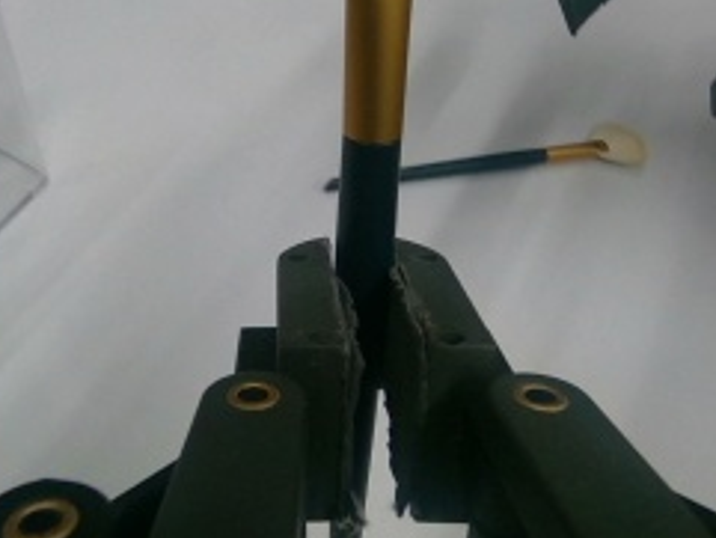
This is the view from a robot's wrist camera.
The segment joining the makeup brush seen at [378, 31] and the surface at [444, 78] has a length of 0.263 meters.
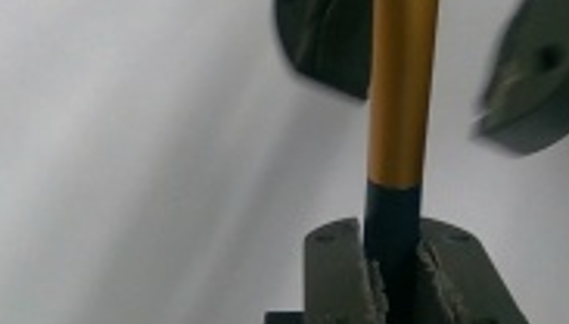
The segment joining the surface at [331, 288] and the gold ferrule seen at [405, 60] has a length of 0.031 meters.
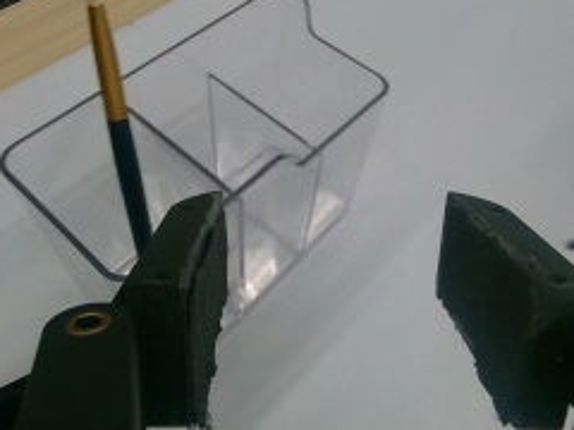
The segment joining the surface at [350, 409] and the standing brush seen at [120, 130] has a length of 0.145 meters.
